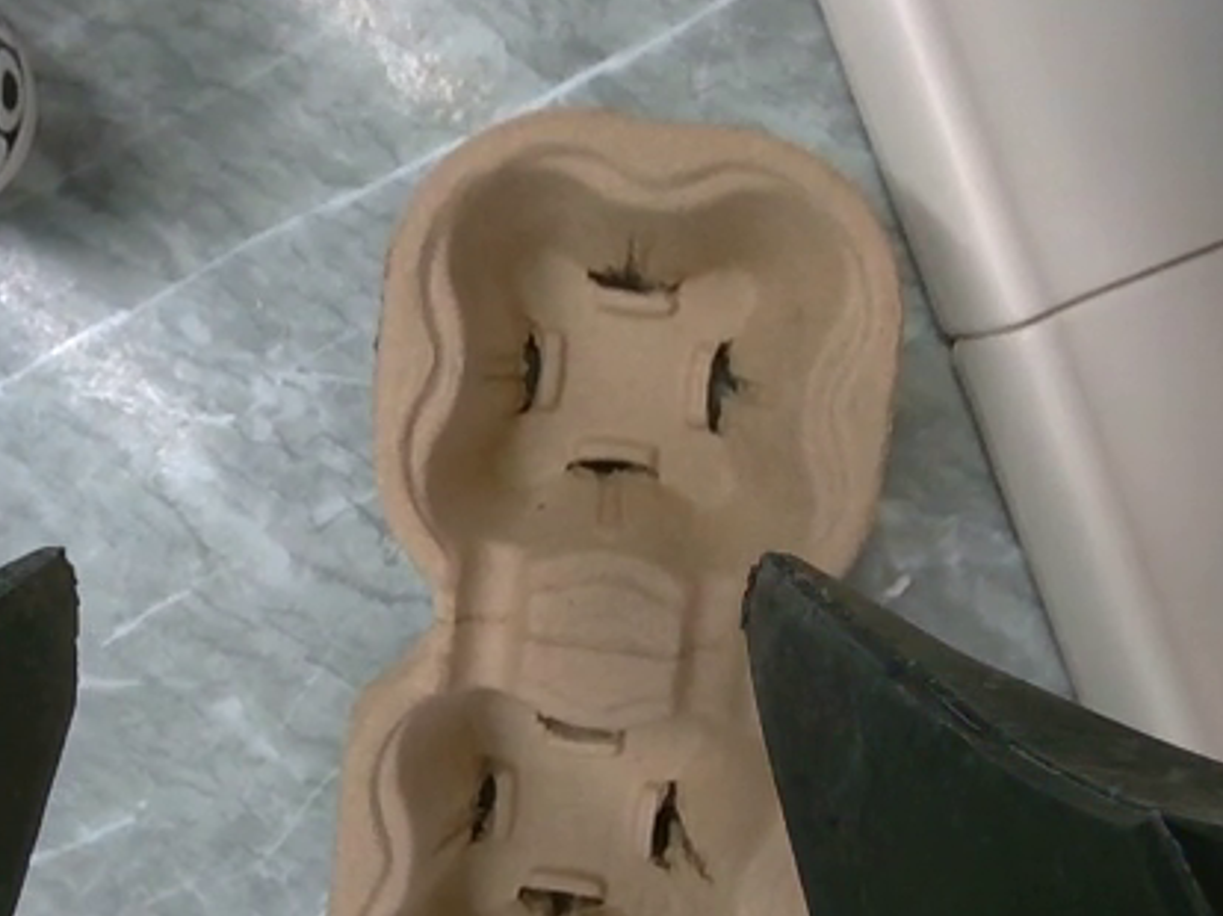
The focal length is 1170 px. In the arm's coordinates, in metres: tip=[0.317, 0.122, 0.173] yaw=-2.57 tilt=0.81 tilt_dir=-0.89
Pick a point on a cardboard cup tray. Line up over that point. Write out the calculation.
Cardboard cup tray: pixel (580, 710)
Spot straight below the gripper: (489, 481)
Gap right in the picture ~ 0.022 m
Gap up in the picture ~ -0.046 m
Picture right, in the arm's axes = (cos(yaw), sin(yaw)) = (cos(-2.57), sin(-2.57)) = (-0.841, -0.541)
Picture up, in the arm's axes = (-sin(yaw), cos(yaw)) = (0.541, -0.841)
Move = gap right * picture right + gap up * picture up = 0.022 * (-0.841, -0.541) + (-0.046) * (0.541, -0.841) = (-0.043, 0.027) m
New position = tip + move = (0.317, 0.122) + (-0.043, 0.027) = (0.274, 0.149) m
Distance to move = sqrt((-0.043)**2 + 0.027**2) = 0.051 m
Already lined up (within 0.02 m)? 0.051 >= 0.02, so no
